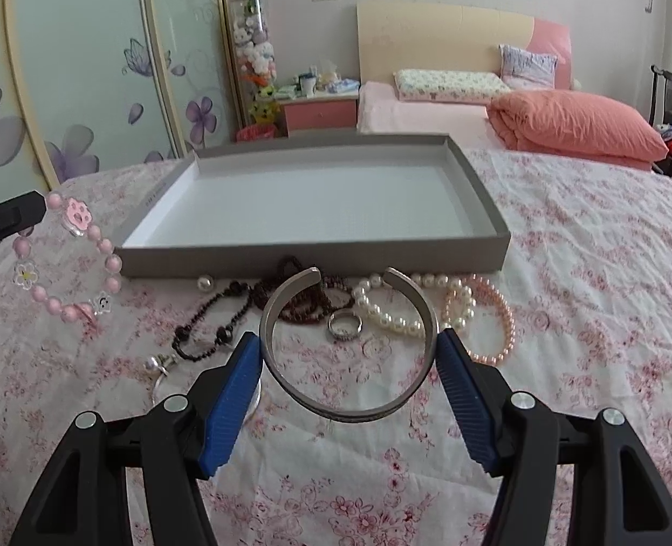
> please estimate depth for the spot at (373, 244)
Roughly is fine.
21 centimetres
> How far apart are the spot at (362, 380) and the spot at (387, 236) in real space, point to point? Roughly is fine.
13 centimetres
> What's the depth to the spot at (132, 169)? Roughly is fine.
47 centimetres
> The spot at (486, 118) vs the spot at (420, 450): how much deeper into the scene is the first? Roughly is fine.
120 centimetres
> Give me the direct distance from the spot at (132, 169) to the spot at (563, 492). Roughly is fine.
65 centimetres
